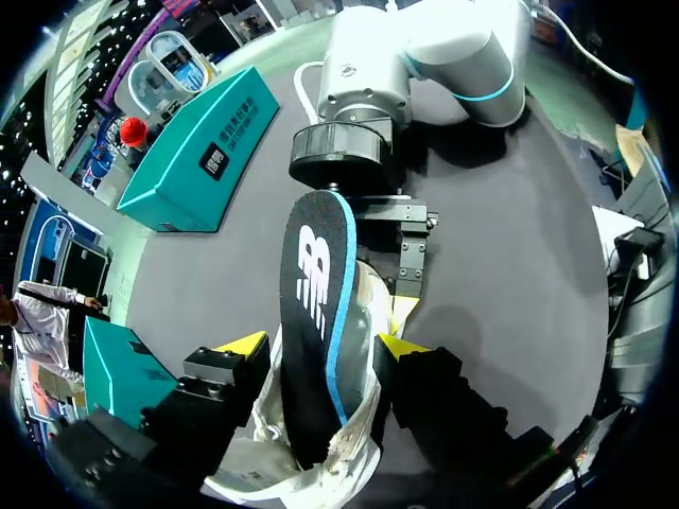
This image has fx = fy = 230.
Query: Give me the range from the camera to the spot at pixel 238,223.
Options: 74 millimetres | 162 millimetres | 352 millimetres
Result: 352 millimetres
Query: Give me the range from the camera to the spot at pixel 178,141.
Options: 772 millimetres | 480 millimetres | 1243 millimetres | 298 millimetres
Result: 480 millimetres
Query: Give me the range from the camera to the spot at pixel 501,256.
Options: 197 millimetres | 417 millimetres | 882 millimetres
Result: 197 millimetres
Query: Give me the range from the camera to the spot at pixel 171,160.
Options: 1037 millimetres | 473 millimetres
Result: 473 millimetres
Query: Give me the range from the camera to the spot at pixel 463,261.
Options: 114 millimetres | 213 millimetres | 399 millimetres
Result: 213 millimetres
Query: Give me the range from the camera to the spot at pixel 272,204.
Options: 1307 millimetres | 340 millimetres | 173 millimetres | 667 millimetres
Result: 340 millimetres
